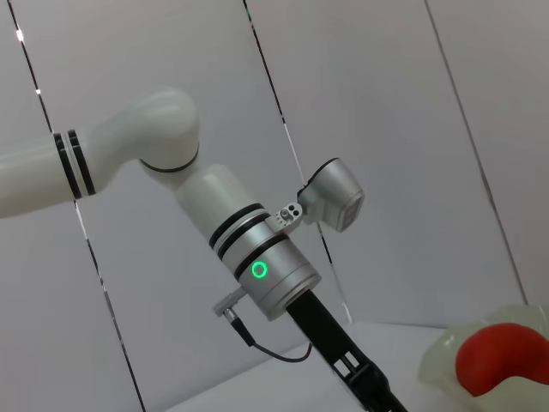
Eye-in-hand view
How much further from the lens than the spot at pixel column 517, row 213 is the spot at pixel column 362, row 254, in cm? about 29.1 cm
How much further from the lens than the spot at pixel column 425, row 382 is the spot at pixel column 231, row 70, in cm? about 48.0 cm
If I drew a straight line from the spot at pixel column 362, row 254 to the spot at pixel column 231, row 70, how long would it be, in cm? about 41.6 cm
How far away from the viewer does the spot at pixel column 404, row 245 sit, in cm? about 82.5 cm
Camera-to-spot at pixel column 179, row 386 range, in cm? about 88.1 cm
